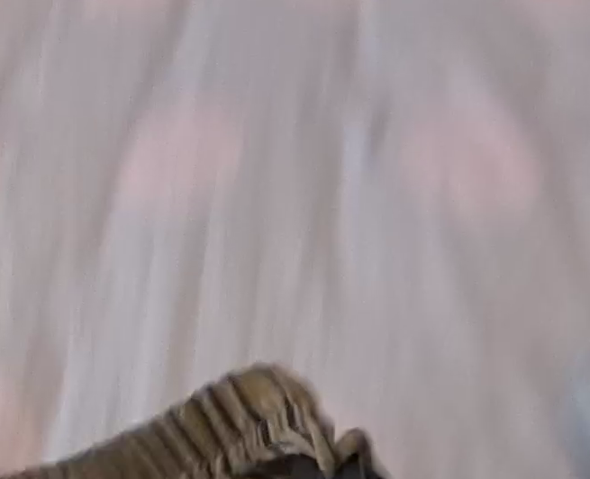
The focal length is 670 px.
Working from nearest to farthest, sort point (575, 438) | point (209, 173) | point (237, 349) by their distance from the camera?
point (575, 438)
point (237, 349)
point (209, 173)

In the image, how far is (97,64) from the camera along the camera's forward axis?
0.306 metres

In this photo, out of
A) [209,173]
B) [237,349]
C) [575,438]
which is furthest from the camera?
[209,173]

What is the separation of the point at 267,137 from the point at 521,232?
0.103m

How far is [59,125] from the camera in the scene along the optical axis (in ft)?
0.927

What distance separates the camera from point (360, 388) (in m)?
0.192

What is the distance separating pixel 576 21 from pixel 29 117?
25.6cm

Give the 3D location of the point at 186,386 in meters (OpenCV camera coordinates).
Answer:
(-0.034, 0.044, 0.201)

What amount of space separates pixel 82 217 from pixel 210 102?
0.237 ft

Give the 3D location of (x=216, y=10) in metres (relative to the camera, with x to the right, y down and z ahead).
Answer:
(-0.039, -0.113, 0.319)

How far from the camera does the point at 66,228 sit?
0.246 meters

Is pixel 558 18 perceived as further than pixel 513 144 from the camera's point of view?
Yes

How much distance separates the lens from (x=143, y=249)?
9.26 inches

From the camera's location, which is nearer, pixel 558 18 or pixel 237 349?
pixel 237 349

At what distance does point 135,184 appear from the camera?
254 millimetres

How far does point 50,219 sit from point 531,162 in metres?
0.182

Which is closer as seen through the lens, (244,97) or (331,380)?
(331,380)

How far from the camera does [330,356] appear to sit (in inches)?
7.91

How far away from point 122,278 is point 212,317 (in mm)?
38

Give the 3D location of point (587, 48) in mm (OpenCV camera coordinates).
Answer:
(129, -89, 275)

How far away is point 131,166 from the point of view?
26.1cm

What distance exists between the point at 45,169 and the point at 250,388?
161 mm

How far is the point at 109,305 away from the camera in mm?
223
